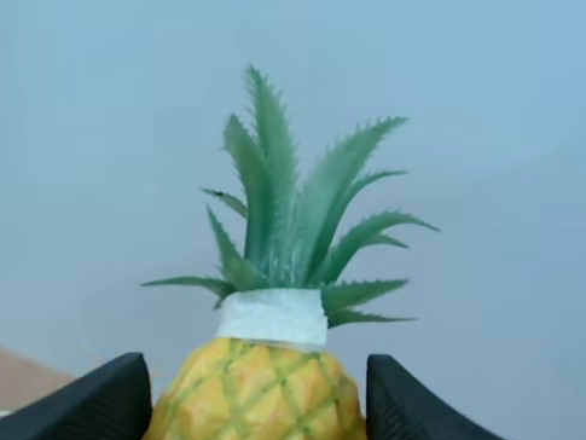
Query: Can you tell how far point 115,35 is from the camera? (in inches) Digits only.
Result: 10.6
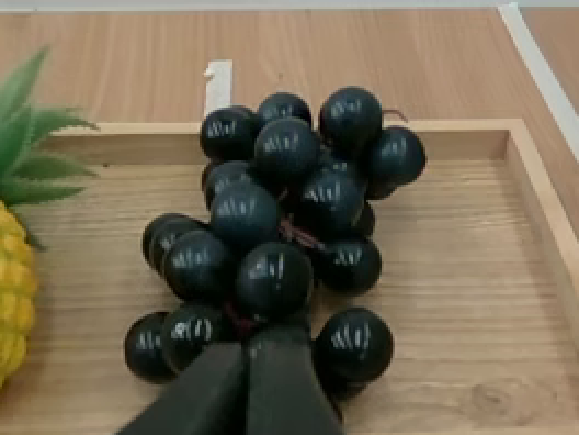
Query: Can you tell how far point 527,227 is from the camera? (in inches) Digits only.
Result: 12.4
